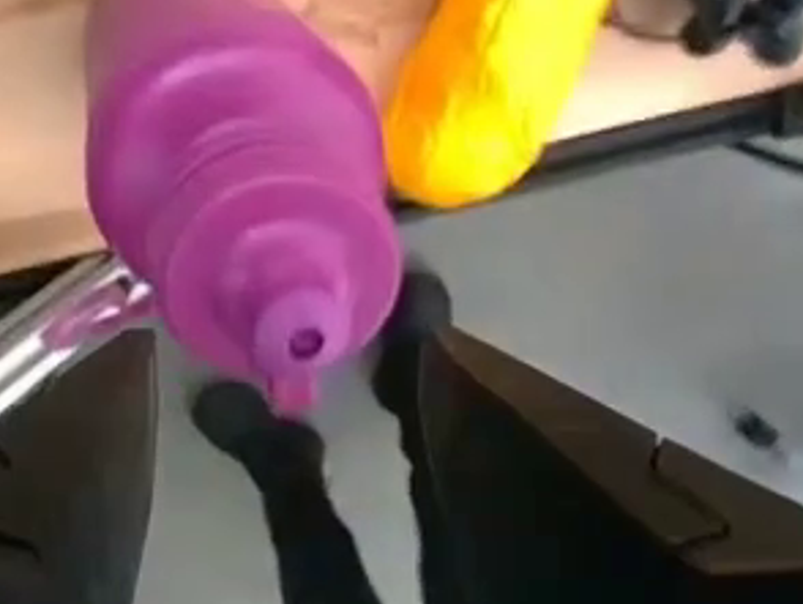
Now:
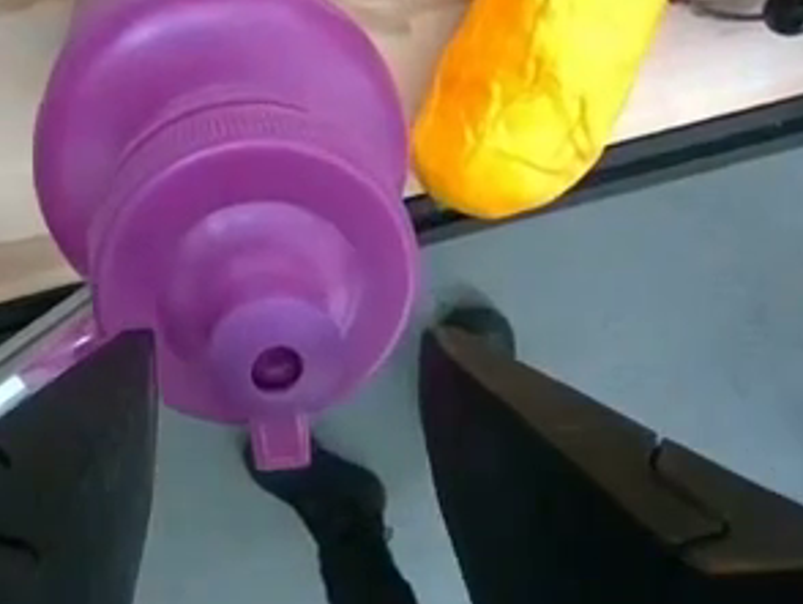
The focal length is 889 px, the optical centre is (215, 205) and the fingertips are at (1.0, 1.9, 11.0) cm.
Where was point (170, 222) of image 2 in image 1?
[215, 234]
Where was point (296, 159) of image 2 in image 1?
[318, 183]
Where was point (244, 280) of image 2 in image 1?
[276, 276]
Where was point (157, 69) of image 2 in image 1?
[192, 104]
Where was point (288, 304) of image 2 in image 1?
[311, 295]
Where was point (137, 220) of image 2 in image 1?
[193, 237]
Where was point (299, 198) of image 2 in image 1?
[320, 211]
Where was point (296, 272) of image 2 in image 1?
[314, 270]
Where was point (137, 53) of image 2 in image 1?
[176, 90]
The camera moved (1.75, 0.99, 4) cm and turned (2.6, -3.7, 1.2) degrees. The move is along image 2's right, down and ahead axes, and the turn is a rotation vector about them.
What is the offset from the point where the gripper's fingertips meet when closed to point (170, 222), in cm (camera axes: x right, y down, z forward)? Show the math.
In image 1: (215, 234)
Lens distortion: small
Without the rotation = (215, 234) rotated by (-2.6, 3.7, -1.2) degrees = (274, 274)
Shift in x = 274 - 170 = 104 px
Pixels from centre = 274 - 215 = 59 px
Depth = (focal length · move right - pixels from centre · move ahead) / shift = (889 · 1.75 - 59 · 4) / 104 = (1555.75 - 236) / 104 = 1319.75 / 104 = 12.7 cm
Right of the camera = (x - centre x) · depth / focal length = (170 - 215) · 12.7 / 889 = -0.6 cm
Down from the camera = (y - centre y) · depth / focal length = (222 - 205) · 12.7 / 889 = 0.2 cm
Offset = (right, down, depth) - fingertips = (-0.6, 0.2, 12.7) - (1.0, 1.9, 11.0) = (-1.6, -1.7, 1.7) cm
Would closing now pinch that exact spot? no
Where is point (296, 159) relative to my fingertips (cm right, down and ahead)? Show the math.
In image 1: (318, 183)
Lens distortion: small
Without the rotation = (318, 183) rotated by (-2.6, 3.7, -1.2) degrees = (377, 221)
Shift in x = 377 - 296 = 81 px
Pixels from centre = 377 - 215 = 162 px
Depth = (focal length · move right - pixels from centre · move ahead) / shift = (889 · 1.75 - 162 · 4) / 81 = (1555.75 - 648) / 81 = 907.75 / 81 = 11.2 cm
Right of the camera = (x - centre x) · depth / focal length = (296 - 215) · 11.2 / 889 = 1.0 cm
Down from the camera = (y - centre y) · depth / focal length = (159 - 205) · 11.2 / 889 = -0.6 cm
Offset = (right, down, depth) - fingertips = (1.0, -0.6, 11.2) - (1.0, 1.9, 11.0) = (0.0, -2.5, 0.2) cm
Would closing now pinch that exact spot? no
